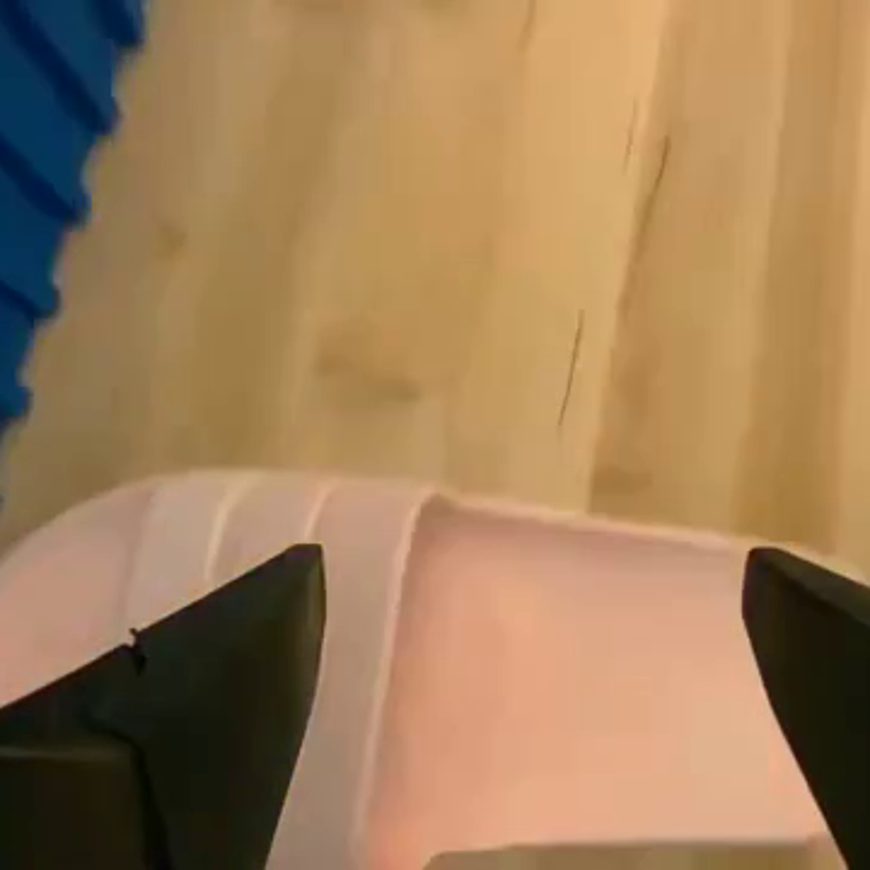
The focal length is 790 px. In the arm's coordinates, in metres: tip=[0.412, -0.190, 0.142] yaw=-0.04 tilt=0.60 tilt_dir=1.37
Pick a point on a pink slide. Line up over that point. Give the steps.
Pink slide: at (542, 714)
Where the gripper would land: (461, 608)
Offset right in the image ≈ 0.022 m
Offset up in the image ≈ -0.028 m
Image right, in the arm's axes = (cos(yaw), sin(yaw)) = (cos(-0.04), sin(-0.04)) = (0.999, -0.040)
Image up, in the arm's axes = (-sin(yaw), cos(yaw)) = (0.040, 0.999)
Move = offset right × image right + offset up × image up = 0.022 × (0.999, -0.040) + (-0.028) × (0.040, 0.999) = (0.021, -0.029) m
Target = tip + move = (0.412, -0.190) + (0.021, -0.029) = (0.433, -0.219) m
Length of the move = √(0.021² + (-0.029)²) = 0.036 m
Already lined up (within 0.02 m)? 0.036 ≥ 0.02, so no
